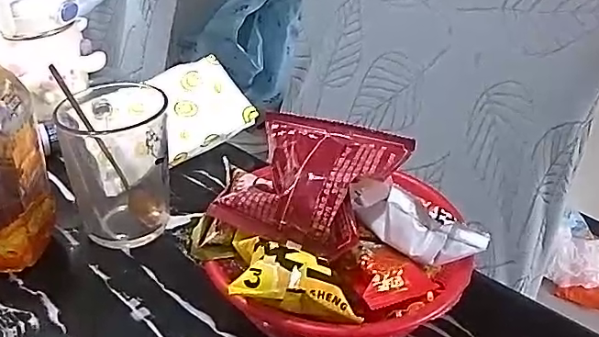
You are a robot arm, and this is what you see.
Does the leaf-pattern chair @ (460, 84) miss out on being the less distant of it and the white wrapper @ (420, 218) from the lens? Yes.
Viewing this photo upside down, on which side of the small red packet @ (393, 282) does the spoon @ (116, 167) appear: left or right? Right.
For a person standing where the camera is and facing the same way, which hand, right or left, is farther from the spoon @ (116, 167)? Right.
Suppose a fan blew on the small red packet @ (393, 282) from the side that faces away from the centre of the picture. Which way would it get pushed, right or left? Left.
